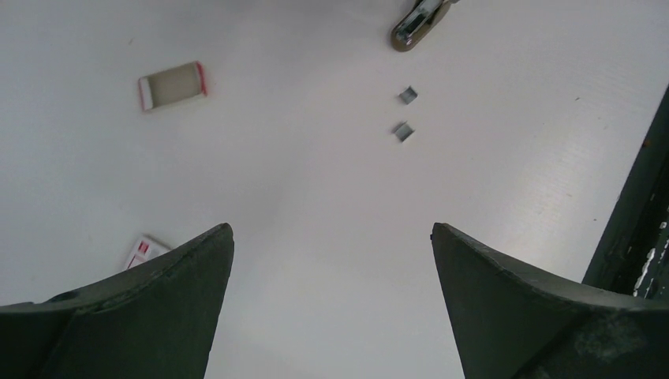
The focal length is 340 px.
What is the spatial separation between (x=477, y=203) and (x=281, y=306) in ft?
0.70

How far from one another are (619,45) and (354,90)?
0.863 feet

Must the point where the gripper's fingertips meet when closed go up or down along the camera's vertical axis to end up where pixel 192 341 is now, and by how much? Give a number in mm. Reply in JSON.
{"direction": "down", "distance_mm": 30}

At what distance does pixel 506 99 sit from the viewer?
0.33 metres

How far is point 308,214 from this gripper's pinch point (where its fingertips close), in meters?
0.19

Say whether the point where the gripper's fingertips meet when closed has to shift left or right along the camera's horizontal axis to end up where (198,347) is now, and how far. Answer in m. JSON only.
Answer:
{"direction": "left", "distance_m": 0.044}

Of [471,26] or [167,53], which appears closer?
[471,26]

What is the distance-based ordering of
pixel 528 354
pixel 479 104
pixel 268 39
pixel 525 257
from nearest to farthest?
pixel 528 354, pixel 525 257, pixel 479 104, pixel 268 39

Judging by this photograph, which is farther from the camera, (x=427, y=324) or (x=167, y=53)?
(x=167, y=53)

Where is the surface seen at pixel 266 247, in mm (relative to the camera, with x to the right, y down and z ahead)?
(-70, 54, 336)

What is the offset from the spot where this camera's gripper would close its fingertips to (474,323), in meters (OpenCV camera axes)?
(0.045, 0.024, -0.044)

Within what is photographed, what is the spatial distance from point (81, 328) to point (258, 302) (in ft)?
0.93

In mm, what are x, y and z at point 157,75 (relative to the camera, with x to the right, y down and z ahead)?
(-194, -126, 363)

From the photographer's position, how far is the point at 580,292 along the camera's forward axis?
0.07 meters

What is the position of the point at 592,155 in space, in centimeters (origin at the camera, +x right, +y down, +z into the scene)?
(24.2, -3.5, 32.0)

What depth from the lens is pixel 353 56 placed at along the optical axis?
1.159 feet

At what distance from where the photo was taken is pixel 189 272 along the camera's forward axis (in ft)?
0.34

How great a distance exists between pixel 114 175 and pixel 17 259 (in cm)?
13.5

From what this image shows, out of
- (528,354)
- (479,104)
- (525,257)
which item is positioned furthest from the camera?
(479,104)

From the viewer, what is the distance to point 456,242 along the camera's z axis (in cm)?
12.1

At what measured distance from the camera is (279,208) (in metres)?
0.34

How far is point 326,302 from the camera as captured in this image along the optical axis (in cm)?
32.5

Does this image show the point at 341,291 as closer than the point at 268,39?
Yes

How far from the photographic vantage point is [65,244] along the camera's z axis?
13.97 inches

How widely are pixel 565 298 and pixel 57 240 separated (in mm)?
448

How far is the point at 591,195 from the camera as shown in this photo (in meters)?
0.32

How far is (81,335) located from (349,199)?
281 millimetres
